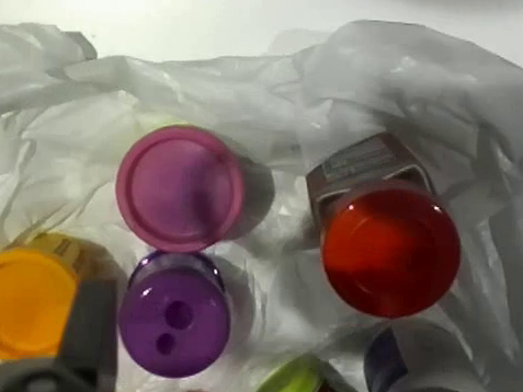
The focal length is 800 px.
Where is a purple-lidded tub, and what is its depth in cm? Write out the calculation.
Location: (180, 188)
Edges: (115, 188), (246, 188)
Apparent span = 246 - 115 = 131 px
Real span ~ 5.1 cm
Depth = focal length * real span / apparent span = 800 * 5.1 / 131 = 31.1 cm
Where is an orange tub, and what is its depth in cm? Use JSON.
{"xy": [19, 302], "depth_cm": 33.7}
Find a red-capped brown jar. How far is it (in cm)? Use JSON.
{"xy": [390, 252], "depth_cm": 25.4}
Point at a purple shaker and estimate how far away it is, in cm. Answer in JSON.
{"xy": [174, 323], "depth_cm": 32.1}
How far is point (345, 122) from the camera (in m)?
0.323
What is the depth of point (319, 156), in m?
0.335
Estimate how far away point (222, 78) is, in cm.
31.8
